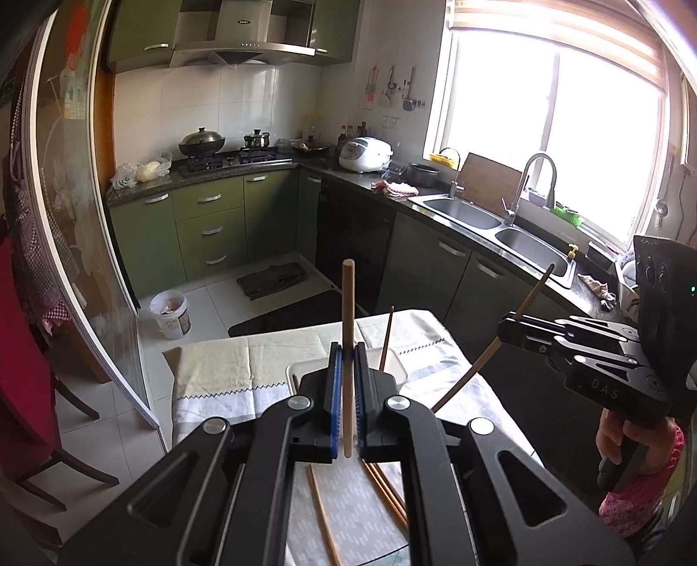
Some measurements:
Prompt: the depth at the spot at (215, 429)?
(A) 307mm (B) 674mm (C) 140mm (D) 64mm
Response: D

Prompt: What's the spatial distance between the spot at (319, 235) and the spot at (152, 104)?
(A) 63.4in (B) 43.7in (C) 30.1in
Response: A

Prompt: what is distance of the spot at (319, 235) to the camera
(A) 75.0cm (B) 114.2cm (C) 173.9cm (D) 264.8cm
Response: C

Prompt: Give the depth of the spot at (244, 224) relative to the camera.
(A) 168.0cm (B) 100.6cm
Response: A

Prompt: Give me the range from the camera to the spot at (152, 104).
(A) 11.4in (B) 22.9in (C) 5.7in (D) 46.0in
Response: D

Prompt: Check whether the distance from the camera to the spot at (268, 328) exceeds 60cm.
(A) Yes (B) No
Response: A

